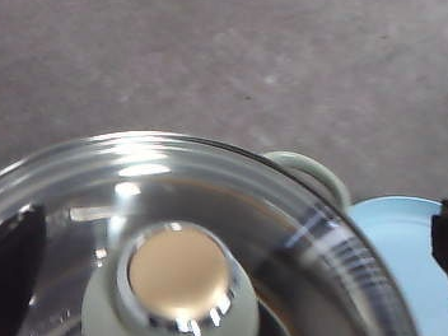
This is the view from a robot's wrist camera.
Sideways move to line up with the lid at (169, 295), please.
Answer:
Close to 2.7 cm to the left.
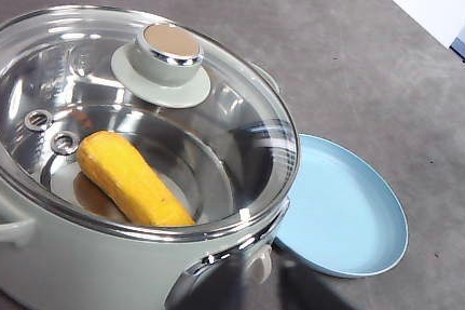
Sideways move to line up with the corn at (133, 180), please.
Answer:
Close to 9.8 cm to the left.
